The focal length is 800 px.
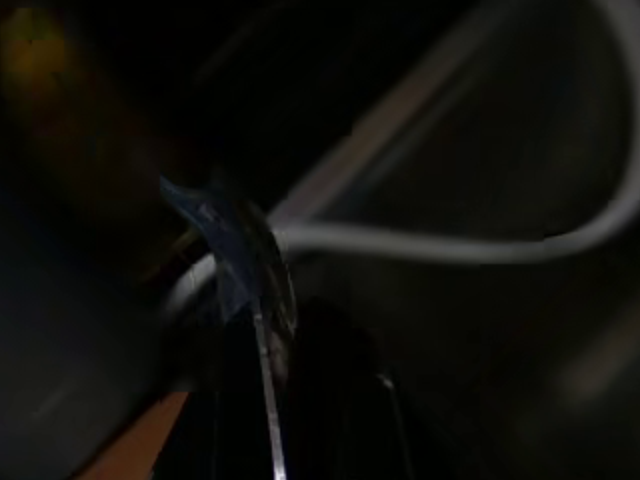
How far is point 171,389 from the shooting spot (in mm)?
342

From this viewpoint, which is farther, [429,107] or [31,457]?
[429,107]

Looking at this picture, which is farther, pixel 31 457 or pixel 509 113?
pixel 509 113

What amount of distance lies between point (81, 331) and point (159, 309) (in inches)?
2.17

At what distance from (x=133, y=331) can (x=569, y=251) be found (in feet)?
0.763

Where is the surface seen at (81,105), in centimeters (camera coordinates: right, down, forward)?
(-13.5, -7.6, 43.5)

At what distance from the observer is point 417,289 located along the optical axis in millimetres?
413

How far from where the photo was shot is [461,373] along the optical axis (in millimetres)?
421

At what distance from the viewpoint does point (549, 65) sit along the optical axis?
0.453 metres

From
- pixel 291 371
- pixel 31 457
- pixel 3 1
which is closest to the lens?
pixel 291 371

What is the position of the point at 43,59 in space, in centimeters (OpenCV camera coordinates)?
(-15.4, -10.0, 42.5)

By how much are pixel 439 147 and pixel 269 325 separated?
0.361 meters

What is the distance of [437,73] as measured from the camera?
1.461ft

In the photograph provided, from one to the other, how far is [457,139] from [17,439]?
27.2 cm

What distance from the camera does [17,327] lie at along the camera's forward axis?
0.309 meters

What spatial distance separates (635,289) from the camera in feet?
1.566

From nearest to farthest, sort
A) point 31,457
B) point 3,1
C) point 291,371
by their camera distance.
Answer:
1. point 291,371
2. point 31,457
3. point 3,1

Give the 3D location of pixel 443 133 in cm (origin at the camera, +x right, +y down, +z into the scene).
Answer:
(6.5, -5.8, 44.1)

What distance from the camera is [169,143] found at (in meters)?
0.452

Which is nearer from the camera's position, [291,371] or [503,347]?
[291,371]

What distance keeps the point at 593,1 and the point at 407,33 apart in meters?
0.100

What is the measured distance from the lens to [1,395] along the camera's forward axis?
309 millimetres
